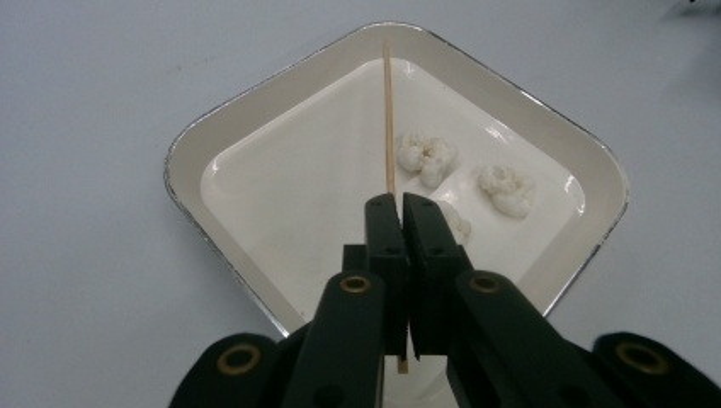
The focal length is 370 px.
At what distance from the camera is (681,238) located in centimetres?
15.9

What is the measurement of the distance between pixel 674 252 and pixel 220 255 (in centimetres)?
18.4

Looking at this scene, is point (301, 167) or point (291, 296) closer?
point (291, 296)

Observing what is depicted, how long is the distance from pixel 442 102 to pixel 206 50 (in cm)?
13.4

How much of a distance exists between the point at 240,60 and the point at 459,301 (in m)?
0.186

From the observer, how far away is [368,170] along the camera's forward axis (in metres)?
0.167

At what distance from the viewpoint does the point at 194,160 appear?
156mm

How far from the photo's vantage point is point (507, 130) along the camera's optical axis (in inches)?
7.21

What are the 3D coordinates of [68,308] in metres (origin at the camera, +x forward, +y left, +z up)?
(0.132, 0.105, -0.038)

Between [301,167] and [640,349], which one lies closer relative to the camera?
[640,349]

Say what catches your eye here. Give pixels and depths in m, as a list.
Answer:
- white tray (193, 143): 0.154 m
- thin wooden skewer (388, 119): 0.181 m

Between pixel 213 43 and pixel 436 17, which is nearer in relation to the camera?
pixel 213 43

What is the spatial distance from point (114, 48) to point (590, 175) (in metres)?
0.254

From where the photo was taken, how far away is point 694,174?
0.178m

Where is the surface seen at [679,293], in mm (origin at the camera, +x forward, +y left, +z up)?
(146, -129, -36)

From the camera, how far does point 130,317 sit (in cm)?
13.1

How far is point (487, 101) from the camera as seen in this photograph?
0.186m

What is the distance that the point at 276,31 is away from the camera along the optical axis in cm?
21.7
